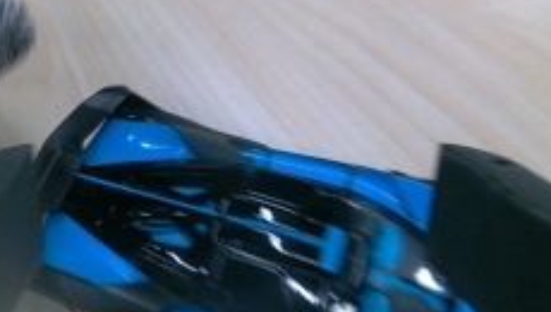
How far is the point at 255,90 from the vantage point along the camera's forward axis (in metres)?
0.201

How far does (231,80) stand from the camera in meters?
0.204

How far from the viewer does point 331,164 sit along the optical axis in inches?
6.07

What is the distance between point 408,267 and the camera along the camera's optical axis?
140 mm

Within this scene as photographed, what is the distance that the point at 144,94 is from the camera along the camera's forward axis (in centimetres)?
20.2

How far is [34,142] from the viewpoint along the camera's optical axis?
0.628ft

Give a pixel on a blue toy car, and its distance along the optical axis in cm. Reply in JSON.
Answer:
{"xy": [269, 260], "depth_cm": 13.5}

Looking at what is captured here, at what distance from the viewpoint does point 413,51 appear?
20.9 centimetres

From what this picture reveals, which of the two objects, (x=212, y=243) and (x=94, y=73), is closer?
(x=212, y=243)

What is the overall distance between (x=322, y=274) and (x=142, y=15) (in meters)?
0.147

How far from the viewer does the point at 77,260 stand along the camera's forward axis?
0.452 feet

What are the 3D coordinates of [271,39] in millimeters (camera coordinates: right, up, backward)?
(-2, 48, -215)

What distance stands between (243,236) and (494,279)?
0.214ft

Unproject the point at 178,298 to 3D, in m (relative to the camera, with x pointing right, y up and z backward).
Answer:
(-0.025, -0.037, -0.133)

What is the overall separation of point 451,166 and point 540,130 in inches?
4.26

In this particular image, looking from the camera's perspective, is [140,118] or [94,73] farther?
[94,73]

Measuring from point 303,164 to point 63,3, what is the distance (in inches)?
6.00

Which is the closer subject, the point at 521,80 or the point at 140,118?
the point at 140,118
